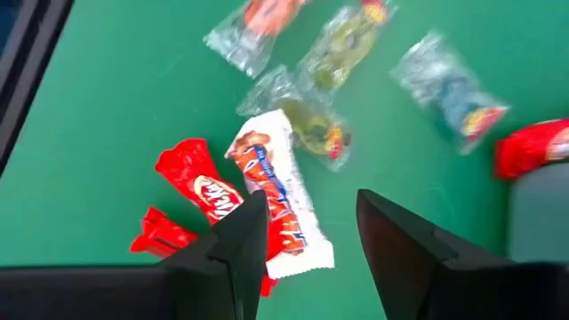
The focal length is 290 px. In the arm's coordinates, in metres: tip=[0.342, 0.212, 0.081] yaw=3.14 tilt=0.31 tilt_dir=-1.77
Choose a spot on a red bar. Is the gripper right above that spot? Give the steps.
Red bar: pixel (196, 182)
Spot straight below the gripper: (296, 186)
Error right in the image: about -0.056 m
Error up in the image: about 0.003 m
Image right, in the arm's axes = (cos(yaw), sin(yaw)) = (cos(3.14), sin(3.14)) = (-1.000, 0.002)
Image up, in the arm's axes = (-sin(yaw), cos(yaw)) = (-0.002, -1.000)
Move = error right * image right + error up * image up = -0.056 * (-1.000, 0.002) + 0.003 * (-0.002, -1.000) = (0.056, -0.003) m
Goal = tip + move = (0.342, 0.212) + (0.056, -0.003) = (0.398, 0.209) m
Distance to move = sqrt(0.056^2 + (-0.003)^2) = 0.056 m
Lined up (within 0.02 m)? 0.056 >= 0.02, so no
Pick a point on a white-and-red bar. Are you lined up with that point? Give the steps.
White-and-red bar: pixel (277, 191)
Spot straight below the gripper: (296, 186)
Error right in the image: about -0.011 m
Error up in the image: about -0.002 m
Image right, in the arm's axes = (cos(yaw), sin(yaw)) = (cos(3.14), sin(3.14)) = (-1.000, 0.002)
Image up, in the arm's axes = (-sin(yaw), cos(yaw)) = (-0.002, -1.000)
Move = error right * image right + error up * image up = -0.011 * (-1.000, 0.002) + (-0.002) * (-0.002, -1.000) = (0.011, 0.002) m
Goal = tip + move = (0.342, 0.212) + (0.011, 0.002) = (0.353, 0.214) m
Distance to move = sqrt(0.011^2 + 0.002^2) = 0.011 m
Lined up (within 0.02 m)? 0.011 < 0.02, so yes
